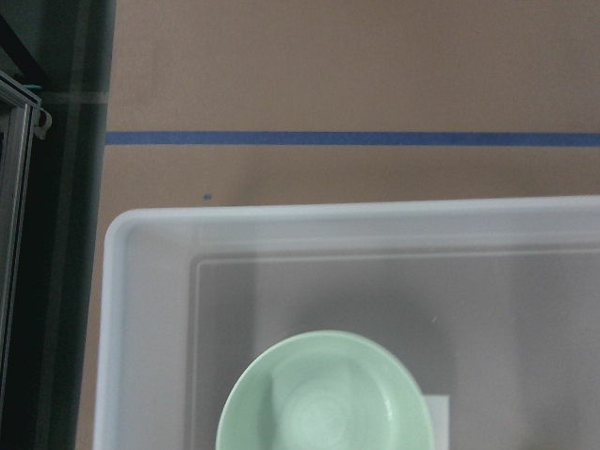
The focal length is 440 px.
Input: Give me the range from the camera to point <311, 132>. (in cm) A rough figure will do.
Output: 32 cm.
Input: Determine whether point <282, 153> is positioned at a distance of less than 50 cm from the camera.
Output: Yes.
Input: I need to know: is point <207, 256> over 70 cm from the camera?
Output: No.
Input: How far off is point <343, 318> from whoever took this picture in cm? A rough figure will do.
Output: 29 cm.
